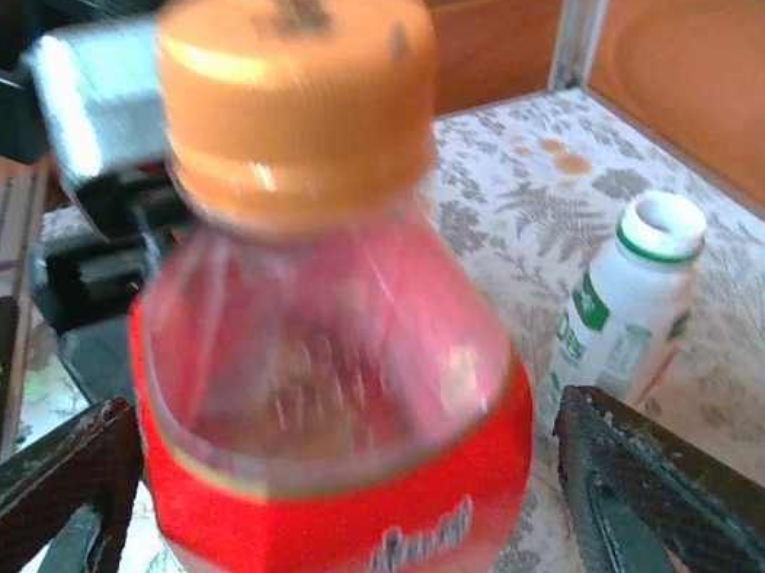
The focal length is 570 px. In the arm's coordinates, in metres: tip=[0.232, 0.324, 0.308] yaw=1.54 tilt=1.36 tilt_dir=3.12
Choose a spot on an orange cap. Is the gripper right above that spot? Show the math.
Orange cap: pixel (298, 89)
Spot straight below the gripper: (350, 418)
Gap right in the image ≈ -0.003 m
Gap up in the image ≈ -0.008 m, after correcting for the viewing angle (in raw pixels, the point is above the landing spot)
Image right, in the arm's axes = (cos(yaw), sin(yaw)) = (cos(1.54), sin(1.54)) = (0.031, 1.000)
Image up, in the arm's axes = (-sin(yaw), cos(yaw)) = (-1.000, 0.031)
Move = gap right · image right + gap up · image up = -0.003 · (0.031, 1.000) + (-0.008) · (-1.000, 0.031) = (0.008, -0.003) m
Target = tip + move = (0.232, 0.324) + (0.008, -0.003) = (0.240, 0.321) m
Length of the move = √(0.008² + (-0.003)²) = 0.009 m
Lined up (within 0.02 m)? 0.009 < 0.02, so yes
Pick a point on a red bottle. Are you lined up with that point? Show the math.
Red bottle: pixel (333, 390)
Spot straight below the gripper: (350, 418)
Gap right in the image ≈ -0.002 m
Gap up in the image ≈ -0.012 m, after correcting for the viewing angle (in raw pixels, the point is above the landing spot)
Image right, in the arm's axes = (cos(yaw), sin(yaw)) = (cos(1.54), sin(1.54)) = (0.031, 1.000)
Image up, in the arm's axes = (-sin(yaw), cos(yaw)) = (-1.000, 0.031)
Move = gap right · image right + gap up · image up = -0.002 · (0.031, 1.000) + (-0.012) · (-1.000, 0.031) = (0.012, -0.002) m
Target = tip + move = (0.232, 0.324) + (0.012, -0.002) = (0.244, 0.322) m
Length of the move = √(0.012² + (-0.002)²) = 0.012 m
Lined up (within 0.02 m)? 0.012 < 0.02, so yes
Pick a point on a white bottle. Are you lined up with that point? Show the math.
White bottle: pixel (624, 317)
Spot straight below the gripper: (350, 418)
Gap right in the image ≈ 0.143 m
Gap up in the image ≈ 0.148 m
Image right, in the arm's axes = (cos(yaw), sin(yaw)) = (cos(1.54), sin(1.54)) = (0.031, 1.000)
Image up, in the arm's axes = (-sin(yaw), cos(yaw)) = (-1.000, 0.031)
Move = gap right · image right + gap up · image up = 0.143 · (0.031, 1.000) + 0.148 · (-1.000, 0.031) = (-0.144, 0.148) m
Target = tip + move = (0.232, 0.324) + (-0.144, 0.148) = (0.088, 0.472) m
Length of the move = √((-0.144)² + 0.148²) = 0.206 m
Lined up (within 0.02 m)? 0.206 ≥ 0.02, so no
